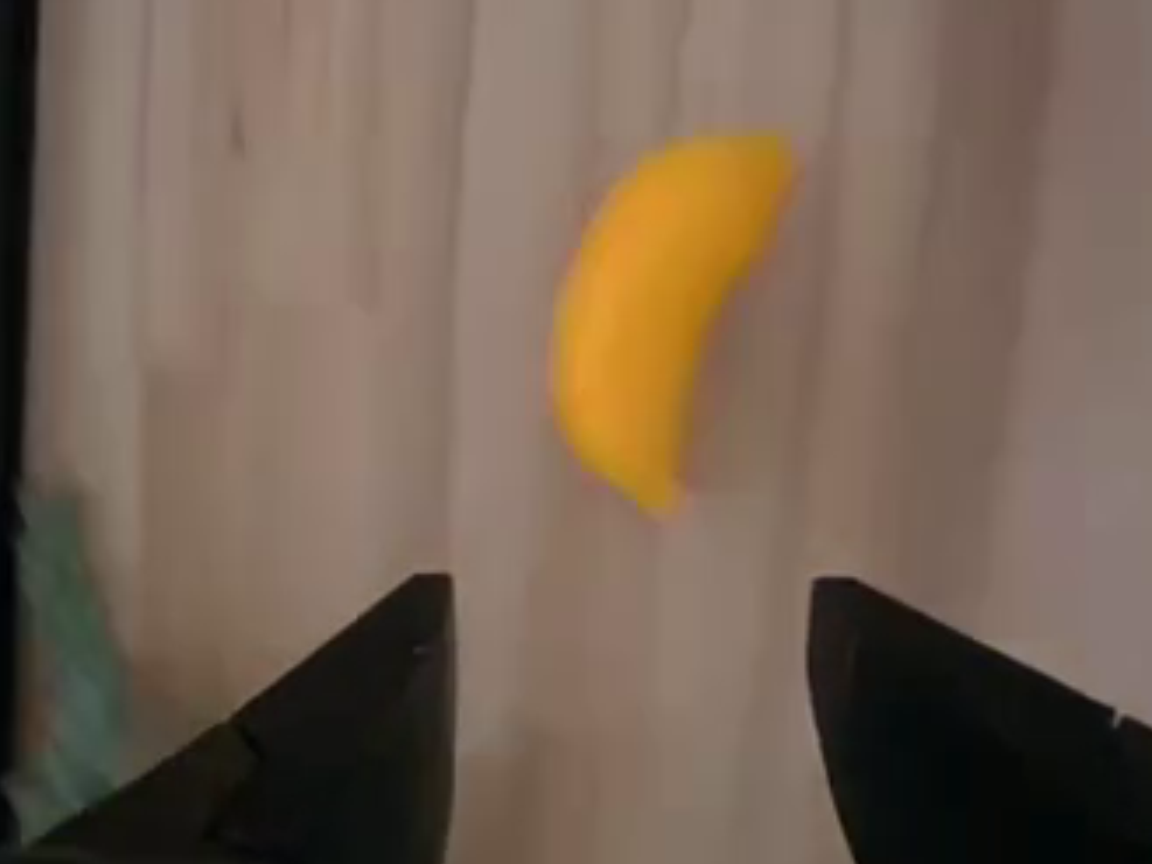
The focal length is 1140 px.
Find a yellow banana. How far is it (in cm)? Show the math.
Position in the image: (684, 218)
Opposite edges: (591, 472), (710, 139)
Apparent size = sqrt((710 - 591)^2 + (472 - 139)^2) = 354 px
Physical size ≈ 8.4 cm
Distance = focal length * physical size / apparent size = 1140 * 8.4 / 354 = 27.1 cm
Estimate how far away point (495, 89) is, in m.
0.29
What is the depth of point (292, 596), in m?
0.32
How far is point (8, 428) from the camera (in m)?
0.34
